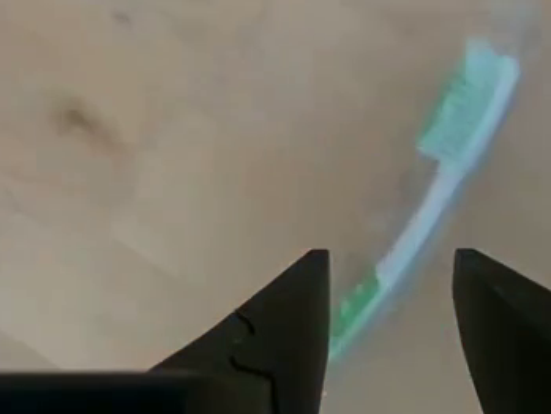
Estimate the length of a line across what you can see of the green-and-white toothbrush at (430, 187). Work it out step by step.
Physical span ≈ 9.7 cm
Edge pixels: (354, 340), (498, 53)
Apparent span = √((498 − 354)² + (340 − 53)²) = 321 px
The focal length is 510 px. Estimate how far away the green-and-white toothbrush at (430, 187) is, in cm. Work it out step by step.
Depth = focal length × physical span ÷ apparent span = 510 × 9.7 ÷ 321 = 15.4 cm
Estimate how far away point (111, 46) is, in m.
0.156
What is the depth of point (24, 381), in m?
0.035
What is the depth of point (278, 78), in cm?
15.2
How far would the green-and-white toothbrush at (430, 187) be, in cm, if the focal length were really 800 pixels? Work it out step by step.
Depth = focal length × physical span ÷ apparent span = 800 × 9.7 ÷ 321 = 24.2 cm
